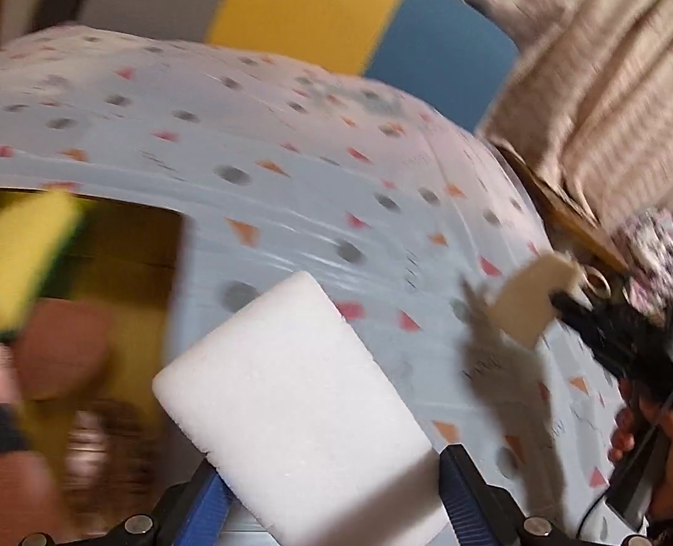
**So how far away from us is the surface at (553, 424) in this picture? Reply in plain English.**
The camera is 34.7cm from the surface at (553, 424).

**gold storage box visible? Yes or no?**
yes

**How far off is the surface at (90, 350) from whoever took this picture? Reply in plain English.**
Around 16.3cm.

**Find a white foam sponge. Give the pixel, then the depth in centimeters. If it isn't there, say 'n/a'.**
(296, 403), 9.8cm

